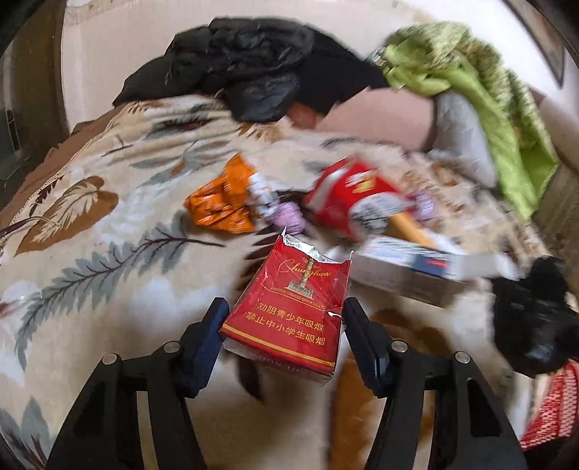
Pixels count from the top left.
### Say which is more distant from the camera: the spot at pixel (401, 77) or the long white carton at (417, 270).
the spot at pixel (401, 77)

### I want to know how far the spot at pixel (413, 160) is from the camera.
approximately 496 millimeters

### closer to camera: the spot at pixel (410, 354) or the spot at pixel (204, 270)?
the spot at pixel (410, 354)

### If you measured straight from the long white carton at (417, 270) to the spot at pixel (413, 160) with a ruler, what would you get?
approximately 491 millimeters

